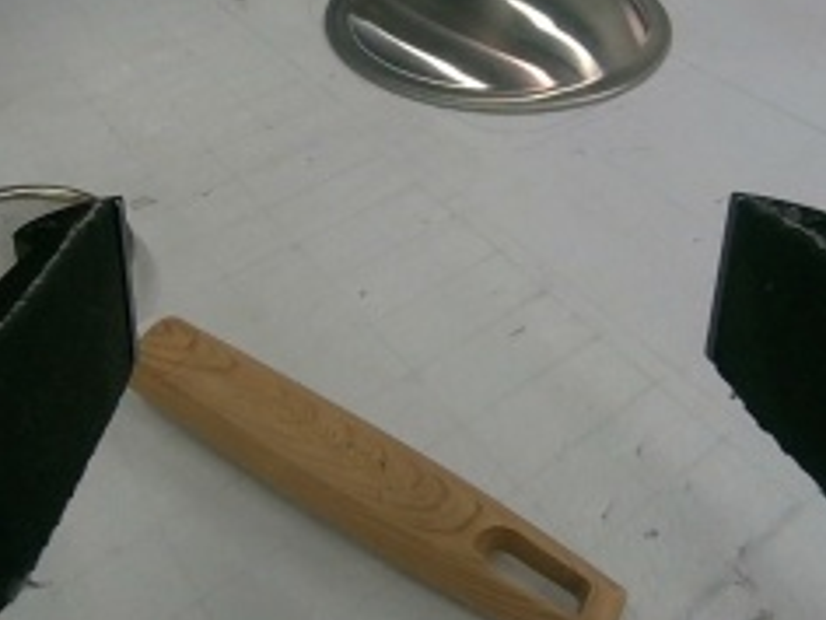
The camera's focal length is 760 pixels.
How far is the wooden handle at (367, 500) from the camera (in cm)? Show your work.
Real span ~ 2.1 cm
Edge pixels: (347, 534), (400, 447)
Apparent span = sqrt((400 - 347)**2 + (534 - 447)**2) = 102 px
Depth = focal length * real span / apparent span = 760 * 2.1 / 102 = 15.6 cm
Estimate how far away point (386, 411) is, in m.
0.190
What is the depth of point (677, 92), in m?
0.287
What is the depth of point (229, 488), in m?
0.176
